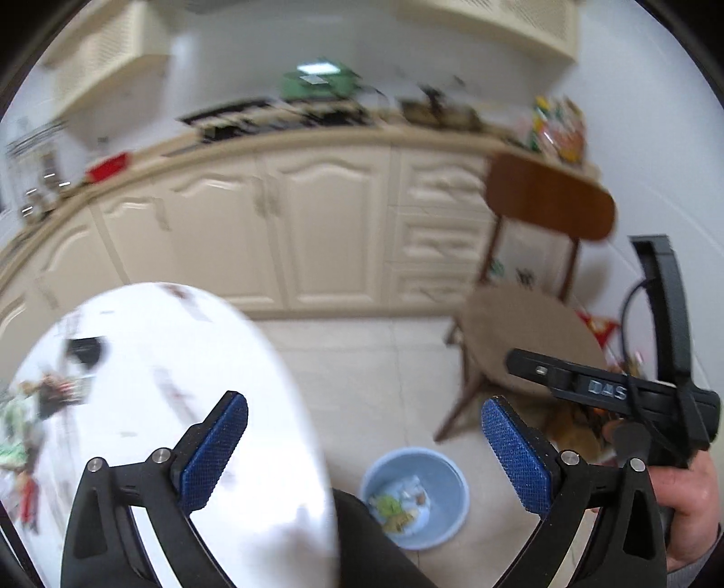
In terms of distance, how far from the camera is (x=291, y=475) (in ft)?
0.587

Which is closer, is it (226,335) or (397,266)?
(226,335)

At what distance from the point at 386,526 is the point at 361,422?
1.243ft

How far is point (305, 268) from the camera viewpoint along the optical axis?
3.482 ft

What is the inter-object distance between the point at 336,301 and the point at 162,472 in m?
1.135

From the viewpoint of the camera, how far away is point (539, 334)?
2.267 feet

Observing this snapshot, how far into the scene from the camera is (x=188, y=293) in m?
0.315

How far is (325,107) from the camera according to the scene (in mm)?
842

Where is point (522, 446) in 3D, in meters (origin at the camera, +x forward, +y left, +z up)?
(0.080, -0.052, -0.041)

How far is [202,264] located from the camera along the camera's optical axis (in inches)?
39.14

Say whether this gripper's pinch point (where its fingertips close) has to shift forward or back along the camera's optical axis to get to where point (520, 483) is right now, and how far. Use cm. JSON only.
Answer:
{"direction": "back", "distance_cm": 5.3}

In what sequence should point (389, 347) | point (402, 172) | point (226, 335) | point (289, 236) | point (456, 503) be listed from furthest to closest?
point (389, 347) > point (289, 236) > point (402, 172) > point (456, 503) > point (226, 335)

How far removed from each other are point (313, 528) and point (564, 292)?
3.793ft

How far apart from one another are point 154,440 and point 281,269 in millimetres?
929

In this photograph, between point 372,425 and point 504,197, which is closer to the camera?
point 504,197

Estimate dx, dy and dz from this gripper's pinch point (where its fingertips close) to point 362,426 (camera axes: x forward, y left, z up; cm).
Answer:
(83.6, 1.0, -32.3)

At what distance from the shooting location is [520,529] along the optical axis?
681 millimetres

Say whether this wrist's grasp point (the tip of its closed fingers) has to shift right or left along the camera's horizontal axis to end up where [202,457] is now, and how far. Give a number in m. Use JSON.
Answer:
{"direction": "left", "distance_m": 0.050}

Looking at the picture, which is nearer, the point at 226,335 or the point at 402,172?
the point at 226,335

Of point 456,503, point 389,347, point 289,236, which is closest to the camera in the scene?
point 456,503

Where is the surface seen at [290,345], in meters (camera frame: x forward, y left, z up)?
(1.196, 0.313, -0.098)

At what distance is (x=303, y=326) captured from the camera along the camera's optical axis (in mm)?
1276

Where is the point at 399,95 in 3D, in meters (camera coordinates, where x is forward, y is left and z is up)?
(1.085, -0.165, 1.091)

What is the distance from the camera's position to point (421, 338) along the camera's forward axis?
4.108 ft

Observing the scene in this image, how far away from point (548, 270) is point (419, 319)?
0.671 metres

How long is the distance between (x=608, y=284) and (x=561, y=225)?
0.648 meters

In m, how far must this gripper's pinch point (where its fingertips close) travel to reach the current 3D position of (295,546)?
0.118
